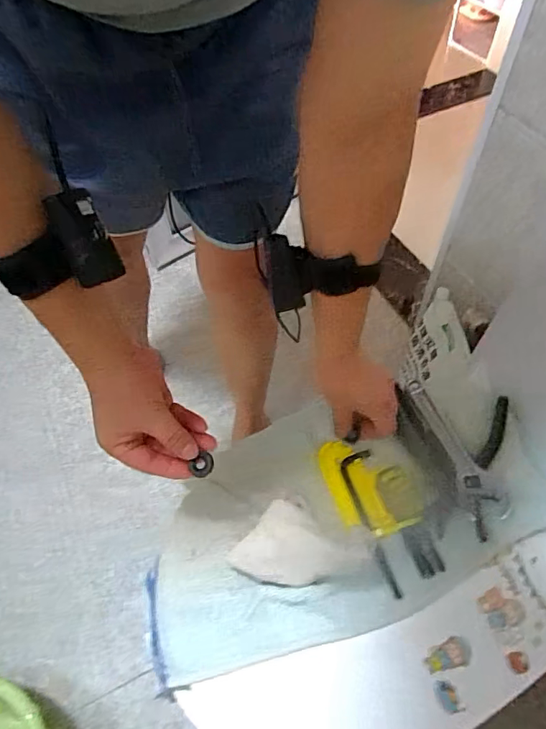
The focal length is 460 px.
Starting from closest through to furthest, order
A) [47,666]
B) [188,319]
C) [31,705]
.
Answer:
[31,705], [47,666], [188,319]

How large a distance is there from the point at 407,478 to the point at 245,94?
1.434ft

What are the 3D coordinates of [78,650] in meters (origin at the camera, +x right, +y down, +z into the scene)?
(-0.329, 0.484, 0.786)

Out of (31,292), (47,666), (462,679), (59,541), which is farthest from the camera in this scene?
(59,541)

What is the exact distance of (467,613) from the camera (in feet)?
1.486

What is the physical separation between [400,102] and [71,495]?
0.924m

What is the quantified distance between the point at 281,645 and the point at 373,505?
0.165m

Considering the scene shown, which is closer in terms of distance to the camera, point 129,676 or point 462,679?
point 462,679

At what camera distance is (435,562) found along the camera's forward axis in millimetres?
473

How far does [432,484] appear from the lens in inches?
19.91

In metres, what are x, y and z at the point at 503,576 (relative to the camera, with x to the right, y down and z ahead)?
(0.231, 0.213, 0.465)

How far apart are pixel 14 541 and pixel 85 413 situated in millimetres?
290

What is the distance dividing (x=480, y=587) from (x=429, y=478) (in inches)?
4.45

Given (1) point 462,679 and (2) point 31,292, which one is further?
(1) point 462,679

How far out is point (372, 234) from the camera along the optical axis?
1.253ft

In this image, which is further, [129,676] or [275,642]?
[129,676]

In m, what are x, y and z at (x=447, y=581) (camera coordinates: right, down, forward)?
(0.175, 0.218, 0.465)

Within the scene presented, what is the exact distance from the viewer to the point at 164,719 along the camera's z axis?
2.433 feet

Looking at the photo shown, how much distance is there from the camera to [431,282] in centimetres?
96.8

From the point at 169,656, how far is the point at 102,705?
413 mm

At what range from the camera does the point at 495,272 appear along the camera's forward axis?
0.783 m

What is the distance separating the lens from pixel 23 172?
0.344 meters

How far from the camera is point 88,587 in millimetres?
847
